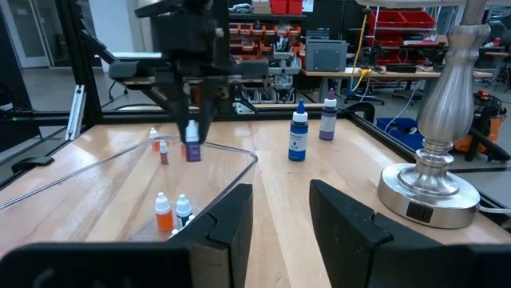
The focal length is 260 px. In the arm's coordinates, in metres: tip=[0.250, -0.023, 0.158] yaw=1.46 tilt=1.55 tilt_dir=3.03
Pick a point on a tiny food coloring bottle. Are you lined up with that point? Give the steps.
Tiny food coloring bottle: pixel (192, 150)
Going straight down, the gripper lands: below the picture
Gap right in the picture ≈ -0.085 m
Gap up in the picture ≈ 0.176 m
Picture right, in the arm's axes = (cos(yaw), sin(yaw)) = (cos(1.46), sin(1.46)) = (0.111, 0.994)
Picture up, in the arm's axes = (-sin(yaw), cos(yaw)) = (-0.994, 0.111)
Move = gap right * picture right + gap up * picture up = -0.085 * (0.111, 0.994) + 0.176 * (-0.994, 0.111) = (-0.184, -0.065) m
Goal = tip + move = (0.250, -0.023) + (-0.184, -0.065) = (0.066, -0.088) m
Length of the move = sqrt((-0.184)^2 + (-0.065)^2) = 0.195 m
Lined up (within 0.02 m)? 0.195 >= 0.02, so no
